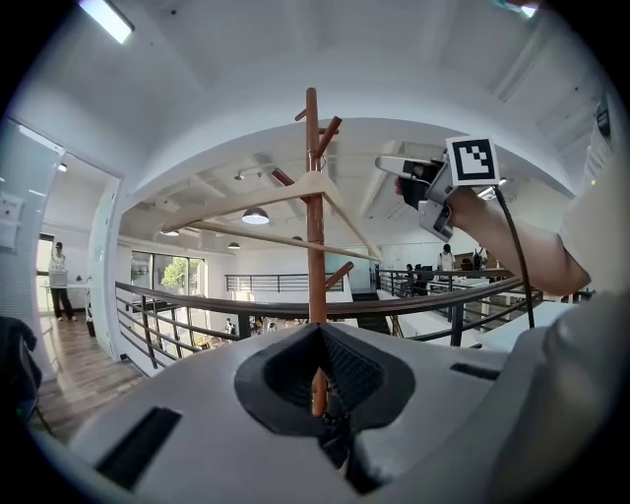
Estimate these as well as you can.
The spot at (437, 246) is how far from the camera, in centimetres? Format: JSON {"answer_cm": 498}
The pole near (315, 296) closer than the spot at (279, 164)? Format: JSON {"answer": true}
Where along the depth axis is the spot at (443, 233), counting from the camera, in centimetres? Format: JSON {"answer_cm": 20}
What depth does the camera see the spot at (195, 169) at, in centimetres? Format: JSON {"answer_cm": 112}
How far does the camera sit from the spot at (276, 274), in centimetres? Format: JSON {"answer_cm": 622}
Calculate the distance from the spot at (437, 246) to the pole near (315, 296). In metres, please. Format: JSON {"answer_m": 6.77}
